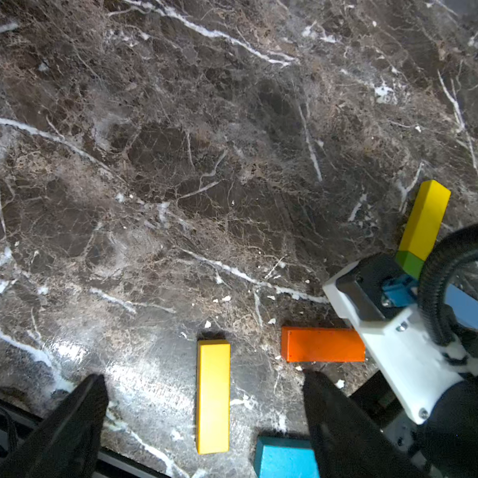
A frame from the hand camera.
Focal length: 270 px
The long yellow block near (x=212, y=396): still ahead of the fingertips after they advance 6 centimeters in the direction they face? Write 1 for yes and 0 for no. 1
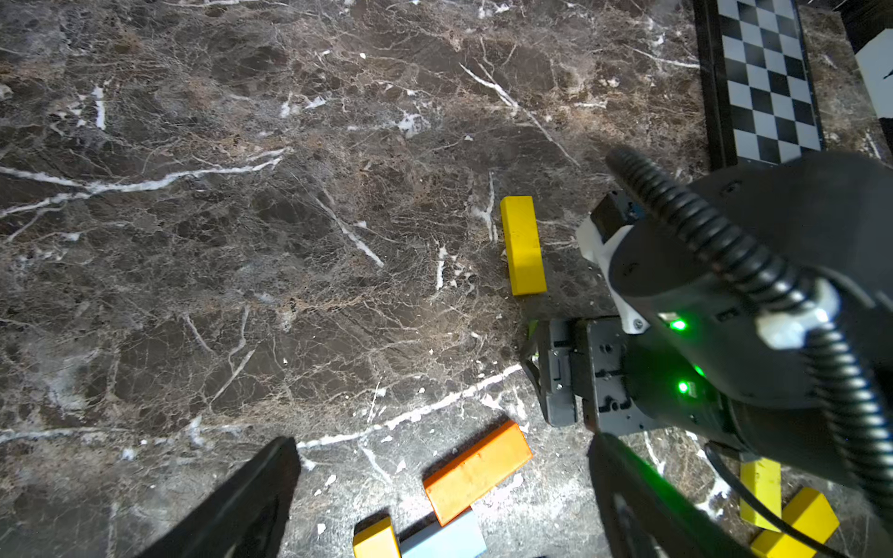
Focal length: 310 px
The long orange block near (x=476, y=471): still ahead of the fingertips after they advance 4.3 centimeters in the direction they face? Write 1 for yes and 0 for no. 1
